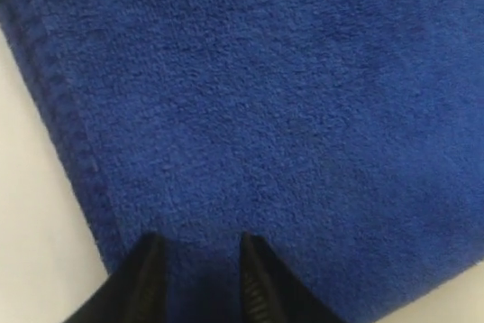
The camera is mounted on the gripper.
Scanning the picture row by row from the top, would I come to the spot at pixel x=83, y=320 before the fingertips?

no

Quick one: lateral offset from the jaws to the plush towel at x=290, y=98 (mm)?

right 25 millimetres

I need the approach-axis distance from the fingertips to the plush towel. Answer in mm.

~20 millimetres

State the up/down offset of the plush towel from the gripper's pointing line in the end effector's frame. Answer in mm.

up 42 millimetres

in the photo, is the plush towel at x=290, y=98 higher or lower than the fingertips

higher

